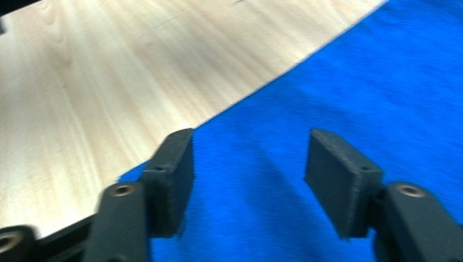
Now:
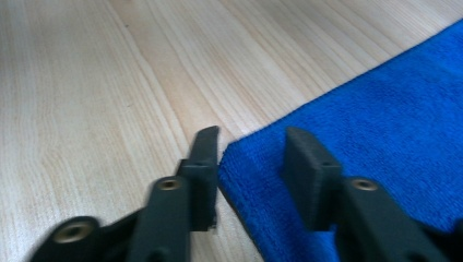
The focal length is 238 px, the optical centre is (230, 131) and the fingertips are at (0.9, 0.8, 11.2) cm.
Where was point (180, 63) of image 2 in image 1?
[100, 112]
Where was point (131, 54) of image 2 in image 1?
[65, 109]
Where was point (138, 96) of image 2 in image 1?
[66, 142]
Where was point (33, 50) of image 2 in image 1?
out of view
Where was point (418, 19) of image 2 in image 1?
[292, 48]
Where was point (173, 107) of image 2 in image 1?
[92, 147]
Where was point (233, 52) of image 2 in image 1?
[142, 97]
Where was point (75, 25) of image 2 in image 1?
[26, 91]
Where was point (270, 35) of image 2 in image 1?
[172, 79]
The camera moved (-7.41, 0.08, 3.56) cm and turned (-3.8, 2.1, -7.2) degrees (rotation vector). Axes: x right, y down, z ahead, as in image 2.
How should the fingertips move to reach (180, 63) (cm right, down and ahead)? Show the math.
Same point in image 1: (100, 112)
Lens distortion: small
Corrected for the turn = (100, 112) rotated by (3.8, -2.1, 7.2) degrees = (92, 78)
Shift in x = 92 - 180 = -88 px
Pixels from centre = 92 - 230 = -138 px
Depth = (focal length * move right - pixels from centre * move ahead) / shift = (238 * (-7.41) - (-138) * 3.56) / (-88) = (-1763.58 - (-491.28)) / (-88) = -1272.3 / (-88) = 14.5 cm
Right of the camera = (x - centre x) * depth / focal length = (180 - 230) * 14.5 / 238 = -3.0 cm
Down from the camera = (y - centre y) * depth / focal length = (63 - 131) * 14.5 / 238 = -4.1 cm
Offset = (right, down, depth) - fingertips = (-3.0, -4.1, 14.5) - (0.9, 0.8, 11.2) = (-3.9, -4.9, 3.3) cm
Between the fingers? no
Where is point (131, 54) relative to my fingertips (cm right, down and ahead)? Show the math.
Same point in image 1: (65, 109)
Lens distortion: small
Corrected for the turn = (65, 109) rotated by (3.8, -2.1, 7.2) degrees = (55, 70)
Shift in x = 55 - 131 = -76 px
Pixels from centre = 55 - 230 = -175 px
Depth = (focal length * move right - pixels from centre * move ahead) / shift = (238 * (-7.41) - (-175) * 3.56) / (-76) = (-1763.58 - (-623)) / (-76) = -1140.58 / (-76) = 15.0 cm
Right of the camera = (x - centre x) * depth / focal length = (131 - 230) * 15.0 / 238 = -6.2 cm
Down from the camera = (y - centre y) * depth / focal length = (54 - 131) * 15.0 / 238 = -4.9 cm
Offset = (right, down, depth) - fingertips = (-6.2, -4.9, 15.0) - (0.9, 0.8, 11.2) = (-7.1, -5.7, 3.8) cm
Between the fingers? no
